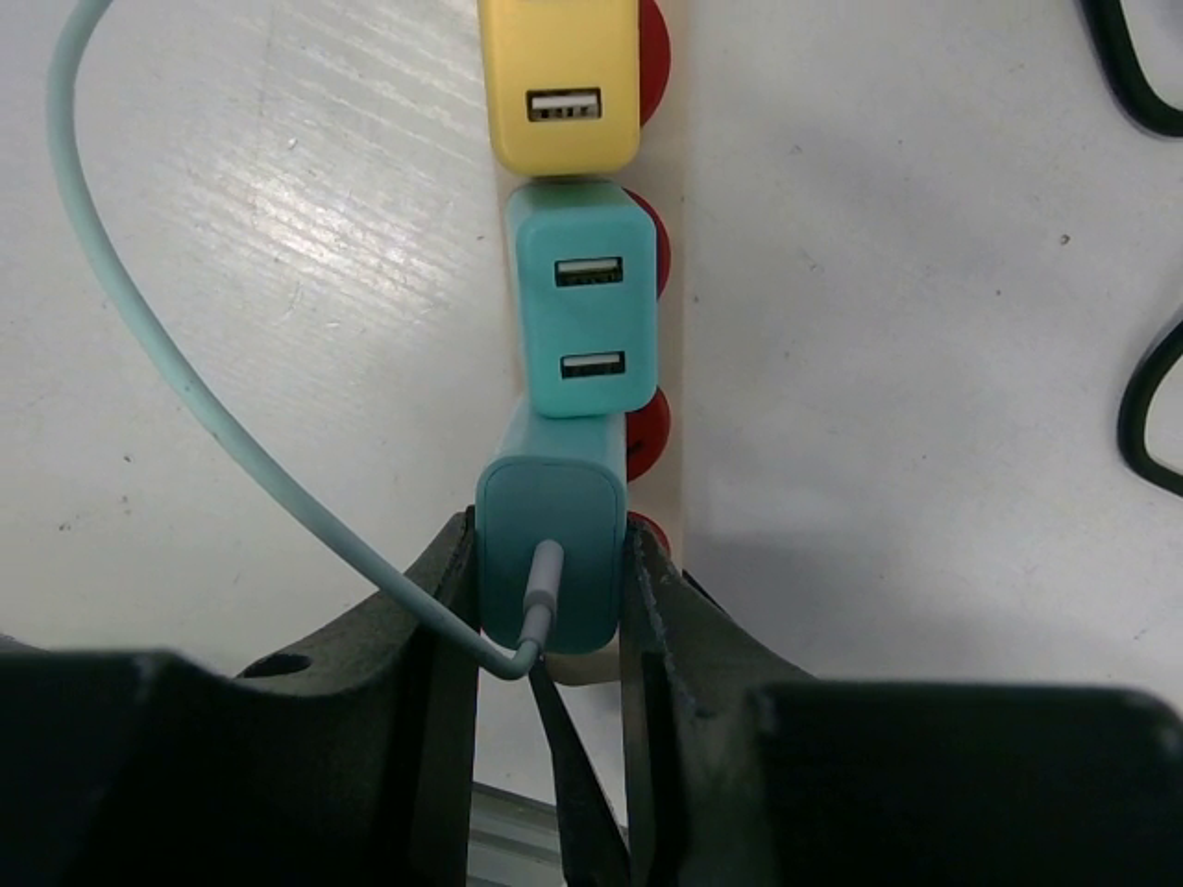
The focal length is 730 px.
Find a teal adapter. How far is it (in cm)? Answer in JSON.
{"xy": [581, 235], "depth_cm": 12.0}
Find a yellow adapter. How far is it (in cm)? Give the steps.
Position in the image: (561, 56)
Opposite edges: (486, 89), (637, 86)
Apparent size = √((637 − 486)² + (89 − 86)²) = 151 px
Actual size ≈ 2.5 cm
Distance from the camera = focal length × actual size / apparent size = 730 × 2.5 / 151 = 12.1 cm
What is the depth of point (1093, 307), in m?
0.22
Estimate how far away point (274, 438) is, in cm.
22.7
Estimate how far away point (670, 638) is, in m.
0.09
